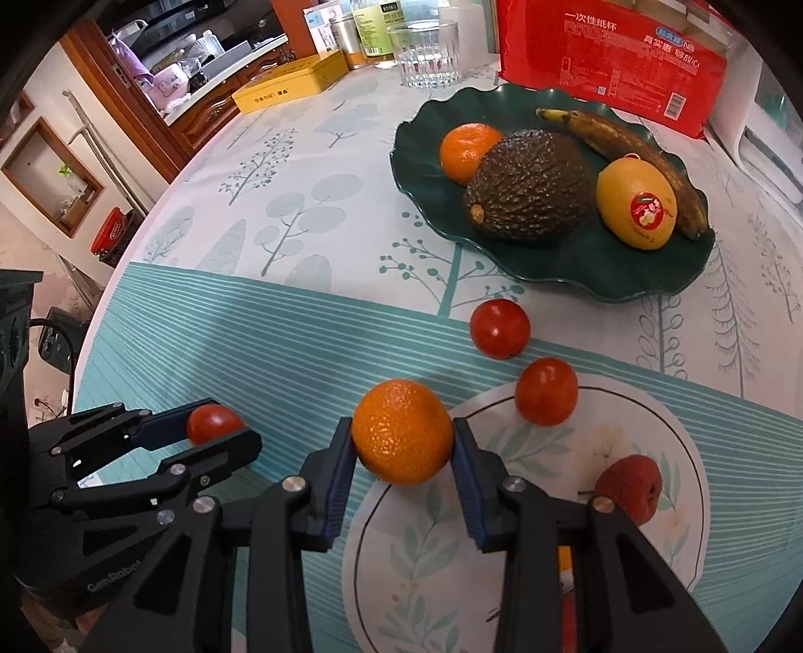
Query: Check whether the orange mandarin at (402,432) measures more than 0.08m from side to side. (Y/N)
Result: N.
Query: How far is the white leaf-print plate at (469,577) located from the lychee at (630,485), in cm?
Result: ~8.2cm
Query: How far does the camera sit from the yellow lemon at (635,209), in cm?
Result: Roughly 11.5cm from the viewpoint.
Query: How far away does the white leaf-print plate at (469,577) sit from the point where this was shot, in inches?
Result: Looks like 4.3in.
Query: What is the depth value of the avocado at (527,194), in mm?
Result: About 117mm.
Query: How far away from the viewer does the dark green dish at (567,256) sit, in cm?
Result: Maybe 14.7cm.
